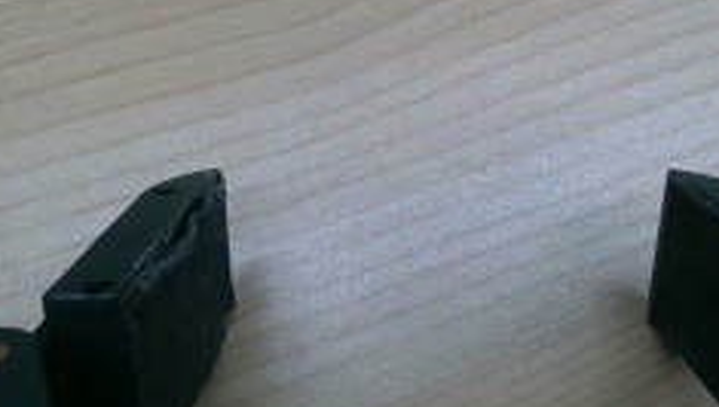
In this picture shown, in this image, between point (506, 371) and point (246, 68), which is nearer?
point (506, 371)

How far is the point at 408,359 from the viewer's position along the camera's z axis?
103 millimetres

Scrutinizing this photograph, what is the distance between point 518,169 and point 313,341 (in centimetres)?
4.6

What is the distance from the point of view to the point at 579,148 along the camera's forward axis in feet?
0.390

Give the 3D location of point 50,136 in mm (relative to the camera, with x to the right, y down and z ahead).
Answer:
(-57, -12, 123)

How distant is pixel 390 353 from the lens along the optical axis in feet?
0.338

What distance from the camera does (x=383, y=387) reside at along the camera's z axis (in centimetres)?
10.1

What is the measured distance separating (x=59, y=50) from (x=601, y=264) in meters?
0.110

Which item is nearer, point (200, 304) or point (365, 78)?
point (200, 304)

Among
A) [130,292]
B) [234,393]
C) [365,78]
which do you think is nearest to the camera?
[130,292]

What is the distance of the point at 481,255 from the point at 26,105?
89 millimetres

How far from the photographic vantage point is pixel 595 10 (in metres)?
0.134

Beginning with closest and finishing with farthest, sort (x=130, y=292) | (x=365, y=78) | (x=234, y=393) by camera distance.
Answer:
(x=130, y=292), (x=234, y=393), (x=365, y=78)

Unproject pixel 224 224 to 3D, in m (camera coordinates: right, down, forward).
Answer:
(-0.018, 0.003, 0.089)

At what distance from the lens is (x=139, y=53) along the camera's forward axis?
0.131 meters

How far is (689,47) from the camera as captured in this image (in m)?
0.129

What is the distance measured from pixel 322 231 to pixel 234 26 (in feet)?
0.163

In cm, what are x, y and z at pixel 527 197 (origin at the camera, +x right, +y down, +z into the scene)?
(2.9, -0.1, 11.5)

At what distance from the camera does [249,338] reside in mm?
105

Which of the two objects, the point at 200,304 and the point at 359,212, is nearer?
the point at 200,304

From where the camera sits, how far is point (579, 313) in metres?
0.105
